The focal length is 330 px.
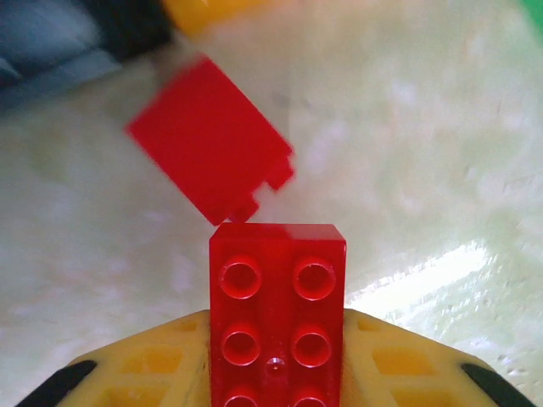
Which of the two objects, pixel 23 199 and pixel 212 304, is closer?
pixel 212 304

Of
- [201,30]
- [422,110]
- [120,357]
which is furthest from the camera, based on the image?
[422,110]

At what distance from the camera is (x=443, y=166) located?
0.412ft

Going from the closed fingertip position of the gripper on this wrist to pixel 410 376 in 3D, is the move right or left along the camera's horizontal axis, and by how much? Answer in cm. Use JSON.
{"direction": "right", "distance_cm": 2.4}

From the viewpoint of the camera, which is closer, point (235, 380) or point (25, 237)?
point (235, 380)

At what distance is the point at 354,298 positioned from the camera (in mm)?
128

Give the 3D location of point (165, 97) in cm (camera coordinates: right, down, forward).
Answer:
(-3.0, -3.0, 9.3)

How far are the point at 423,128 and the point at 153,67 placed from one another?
0.10 m

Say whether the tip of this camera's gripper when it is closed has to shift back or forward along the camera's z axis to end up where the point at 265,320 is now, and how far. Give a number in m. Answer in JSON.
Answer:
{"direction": "back", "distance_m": 0.018}

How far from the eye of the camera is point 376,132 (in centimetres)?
12.5

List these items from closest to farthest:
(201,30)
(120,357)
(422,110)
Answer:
(120,357) → (201,30) → (422,110)

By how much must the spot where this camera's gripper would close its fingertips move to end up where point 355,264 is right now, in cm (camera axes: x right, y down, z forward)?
(3.1, -0.6, 3.2)

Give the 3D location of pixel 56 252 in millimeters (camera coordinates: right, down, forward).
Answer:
(-83, 19, 127)

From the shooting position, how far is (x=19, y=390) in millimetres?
130

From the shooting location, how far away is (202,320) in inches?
3.26

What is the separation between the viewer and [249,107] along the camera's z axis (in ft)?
0.31

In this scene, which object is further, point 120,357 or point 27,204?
point 27,204

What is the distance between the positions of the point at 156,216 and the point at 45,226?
0.141 feet

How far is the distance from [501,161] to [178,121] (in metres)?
0.12

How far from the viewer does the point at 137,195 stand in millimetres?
126

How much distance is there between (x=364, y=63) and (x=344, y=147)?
3.2cm

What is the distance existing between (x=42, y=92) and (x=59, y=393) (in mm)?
80

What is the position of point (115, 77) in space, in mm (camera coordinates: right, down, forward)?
(-58, -47, 123)

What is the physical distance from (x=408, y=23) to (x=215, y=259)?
0.11m

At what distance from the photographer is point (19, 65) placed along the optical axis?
0.290 feet

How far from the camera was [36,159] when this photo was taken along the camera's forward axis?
0.12 m

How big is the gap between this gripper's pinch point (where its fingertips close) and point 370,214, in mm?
55
